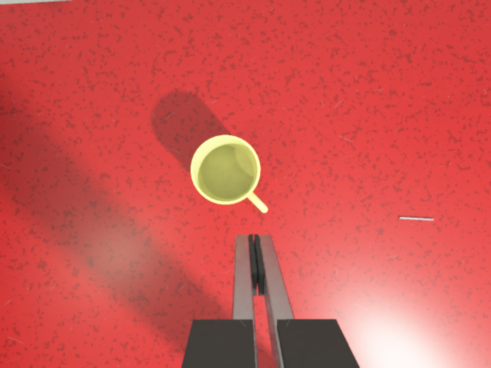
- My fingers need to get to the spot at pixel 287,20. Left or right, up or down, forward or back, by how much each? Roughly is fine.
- It needs 7 centimeters to the right, 23 centimeters up and 33 centimeters forward.
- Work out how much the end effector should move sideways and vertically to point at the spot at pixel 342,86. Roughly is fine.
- Shift it 16 centimeters to the right and 13 centimeters up.
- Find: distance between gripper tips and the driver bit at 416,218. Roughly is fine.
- 39 centimeters from the fingertips.
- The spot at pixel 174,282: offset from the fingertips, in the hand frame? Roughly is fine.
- It's 11 centimeters to the left, 18 centimeters down and 23 centimeters forward.
